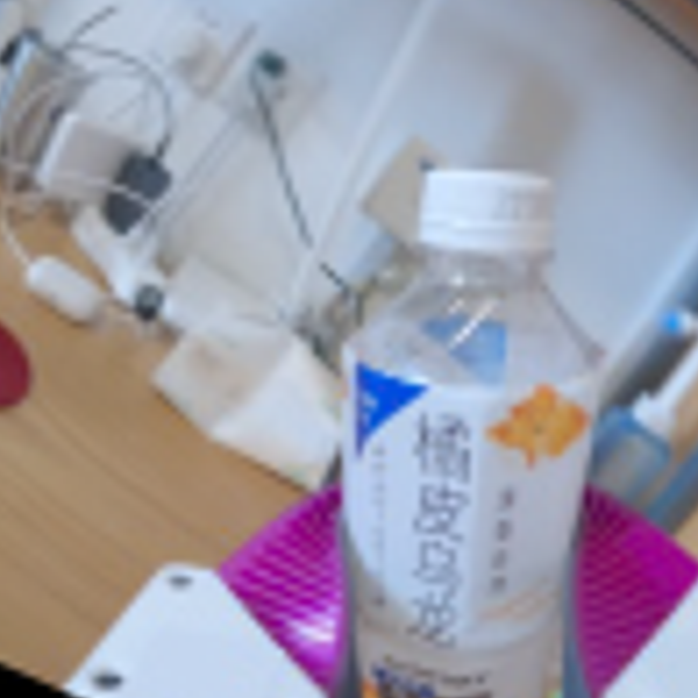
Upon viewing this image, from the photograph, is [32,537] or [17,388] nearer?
[32,537]

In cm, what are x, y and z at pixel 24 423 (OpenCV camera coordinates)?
(-17.6, 4.8, 30.2)

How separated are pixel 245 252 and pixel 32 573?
1.416ft

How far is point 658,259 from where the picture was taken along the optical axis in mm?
580

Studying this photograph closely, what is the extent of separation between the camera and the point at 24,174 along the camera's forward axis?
1.578 ft

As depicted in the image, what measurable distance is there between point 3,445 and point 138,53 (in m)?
0.44

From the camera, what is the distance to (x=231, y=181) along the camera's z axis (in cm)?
59.2

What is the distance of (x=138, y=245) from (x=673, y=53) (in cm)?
55.0

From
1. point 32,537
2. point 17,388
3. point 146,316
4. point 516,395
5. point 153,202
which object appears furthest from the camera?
point 153,202

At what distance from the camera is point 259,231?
1.987 feet

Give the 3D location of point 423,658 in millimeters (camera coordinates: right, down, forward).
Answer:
(13, 67, 120)

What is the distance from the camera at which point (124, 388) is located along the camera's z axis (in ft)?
1.29

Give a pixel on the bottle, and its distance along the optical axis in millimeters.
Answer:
(466, 473), 102 millimeters

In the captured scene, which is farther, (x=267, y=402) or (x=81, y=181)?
(x=81, y=181)

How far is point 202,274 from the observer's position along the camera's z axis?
0.59 metres

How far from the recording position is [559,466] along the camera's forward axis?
0.342 ft

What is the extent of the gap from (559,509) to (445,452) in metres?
0.03

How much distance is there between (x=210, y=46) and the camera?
54.2 centimetres
